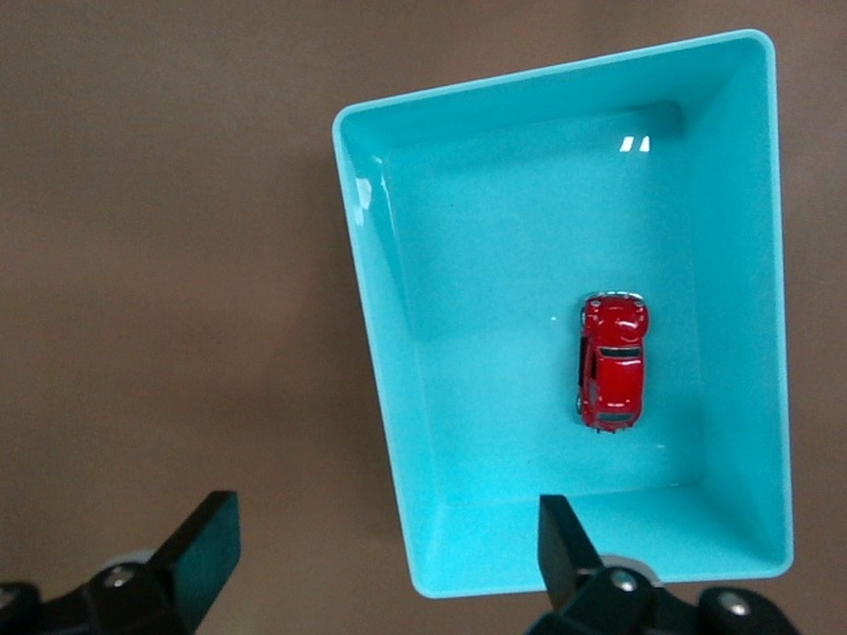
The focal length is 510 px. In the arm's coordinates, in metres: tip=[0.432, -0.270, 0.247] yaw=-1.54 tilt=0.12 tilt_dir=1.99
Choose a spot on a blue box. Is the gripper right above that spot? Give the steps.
Blue box: at (507, 197)
Going straight down, the gripper lands at: (444, 344)
Gap right in the picture ≈ 0.049 m
Gap up in the picture ≈ 0.113 m
Picture right, in the arm's axes = (cos(yaw), sin(yaw)) = (cos(-1.54), sin(-1.54)) = (0.031, -1.000)
Picture up, in the arm's axes = (-sin(yaw), cos(yaw)) = (1.000, 0.031)
Move = gap right · picture right + gap up · picture up = 0.049 · (0.031, -1.000) + 0.113 · (1.000, 0.031) = (0.115, -0.045) m
Goal = tip + move = (0.432, -0.270) + (0.115, -0.045) = (0.547, -0.315) m
Length of the move = √(0.115² + (-0.045)²) = 0.123 m
Lined up (within 0.02 m)? 0.123 ≥ 0.02, so no
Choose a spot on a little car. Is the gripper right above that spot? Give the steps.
Little car: at (616, 318)
Going straight down, the gripper lands at: (444, 344)
Gap right in the picture ≈ 0.125 m
Gap up in the picture ≈ 0.025 m
Picture right, in the arm's axes = (cos(yaw), sin(yaw)) = (cos(-1.54), sin(-1.54)) = (0.031, -1.000)
Picture up, in the arm's axes = (-sin(yaw), cos(yaw)) = (1.000, 0.031)
Move = gap right · picture right + gap up · picture up = 0.125 · (0.031, -1.000) + 0.025 · (1.000, 0.031) = (0.029, -0.124) m
Goal = tip + move = (0.432, -0.270) + (0.029, -0.124) = (0.461, -0.394) m
Length of the move = √(0.029² + (-0.124)²) = 0.127 m
Lined up (within 0.02 m)? 0.127 ≥ 0.02, so no
